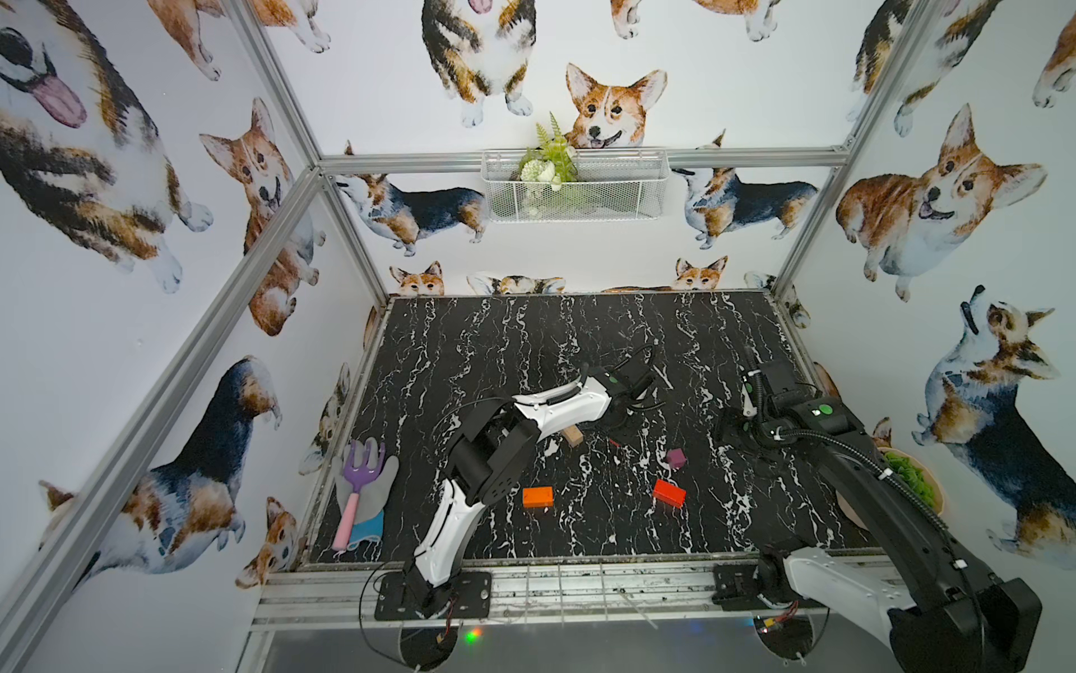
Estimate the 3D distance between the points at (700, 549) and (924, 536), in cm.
44.0
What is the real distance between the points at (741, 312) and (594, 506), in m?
0.70
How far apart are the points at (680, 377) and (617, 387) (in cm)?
41.5
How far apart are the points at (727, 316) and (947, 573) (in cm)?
84.0
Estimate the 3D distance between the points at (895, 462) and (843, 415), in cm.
38.6
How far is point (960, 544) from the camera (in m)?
0.42
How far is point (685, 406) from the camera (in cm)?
100.4
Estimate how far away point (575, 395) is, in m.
0.63
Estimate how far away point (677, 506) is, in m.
0.85
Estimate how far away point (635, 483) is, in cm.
88.6
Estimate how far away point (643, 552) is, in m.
0.80
